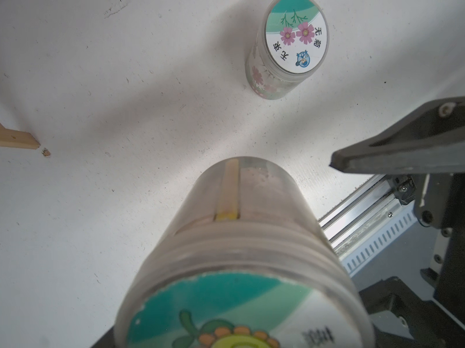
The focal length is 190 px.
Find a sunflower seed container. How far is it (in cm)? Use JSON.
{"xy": [290, 48], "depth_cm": 21.9}
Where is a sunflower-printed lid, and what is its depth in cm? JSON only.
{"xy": [296, 23], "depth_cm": 21.6}
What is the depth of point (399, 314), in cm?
13.1
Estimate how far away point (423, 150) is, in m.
0.078
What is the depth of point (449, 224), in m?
0.118
